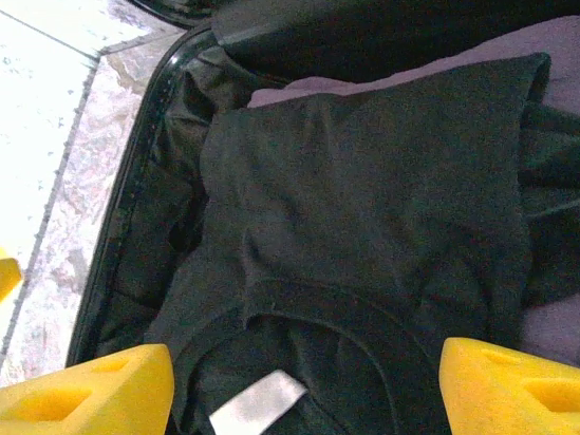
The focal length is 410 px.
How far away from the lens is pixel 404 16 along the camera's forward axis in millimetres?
219

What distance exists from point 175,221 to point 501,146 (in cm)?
26.7

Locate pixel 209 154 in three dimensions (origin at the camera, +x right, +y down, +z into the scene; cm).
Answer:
(-5.6, -4.4, 29.1)

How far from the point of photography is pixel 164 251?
34.3 cm

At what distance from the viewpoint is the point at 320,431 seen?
0.614 ft

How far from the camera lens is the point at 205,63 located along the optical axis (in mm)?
331

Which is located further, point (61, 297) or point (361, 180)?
point (61, 297)

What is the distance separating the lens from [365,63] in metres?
0.270

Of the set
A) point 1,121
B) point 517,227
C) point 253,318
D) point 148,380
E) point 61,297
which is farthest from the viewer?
point 1,121

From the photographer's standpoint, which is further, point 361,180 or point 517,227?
point 361,180

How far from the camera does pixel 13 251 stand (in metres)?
0.707

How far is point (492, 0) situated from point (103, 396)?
221 millimetres

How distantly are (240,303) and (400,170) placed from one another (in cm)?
12.5

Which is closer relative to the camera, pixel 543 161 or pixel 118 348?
pixel 543 161

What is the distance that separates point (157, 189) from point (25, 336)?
46.3 cm

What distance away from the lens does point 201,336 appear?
25.5 centimetres

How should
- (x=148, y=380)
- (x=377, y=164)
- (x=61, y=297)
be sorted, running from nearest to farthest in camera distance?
(x=148, y=380)
(x=377, y=164)
(x=61, y=297)

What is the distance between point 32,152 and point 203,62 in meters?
0.525

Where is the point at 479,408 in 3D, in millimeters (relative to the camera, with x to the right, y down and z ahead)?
(35, 35, 76)

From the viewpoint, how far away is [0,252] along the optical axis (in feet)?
0.933

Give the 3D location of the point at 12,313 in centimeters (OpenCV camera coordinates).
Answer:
(-45.8, 15.8, 69.3)

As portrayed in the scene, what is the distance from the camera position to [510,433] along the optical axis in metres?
0.065

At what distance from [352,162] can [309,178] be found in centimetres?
3.4
